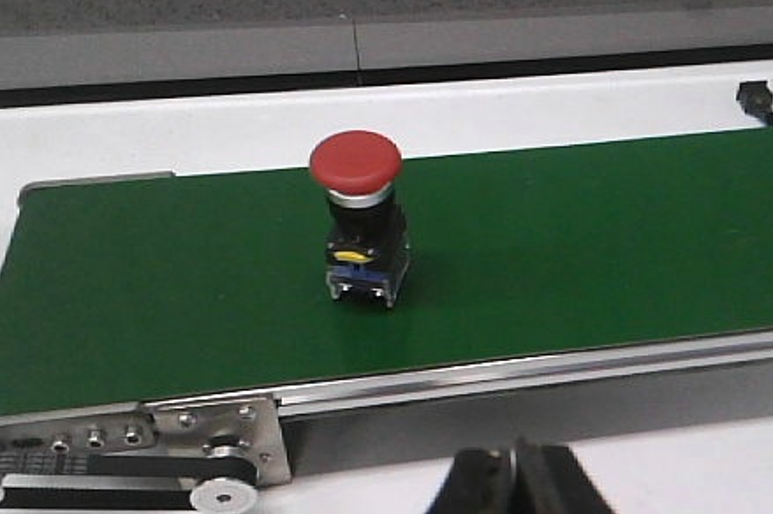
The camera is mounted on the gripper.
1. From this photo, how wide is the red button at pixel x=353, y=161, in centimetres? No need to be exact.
About 4 centimetres.
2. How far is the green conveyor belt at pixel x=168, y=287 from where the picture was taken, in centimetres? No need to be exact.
Approximately 41 centimetres.
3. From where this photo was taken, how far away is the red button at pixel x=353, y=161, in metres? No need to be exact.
Approximately 0.35 metres.
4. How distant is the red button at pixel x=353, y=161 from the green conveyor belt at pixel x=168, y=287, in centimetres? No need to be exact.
About 12 centimetres.
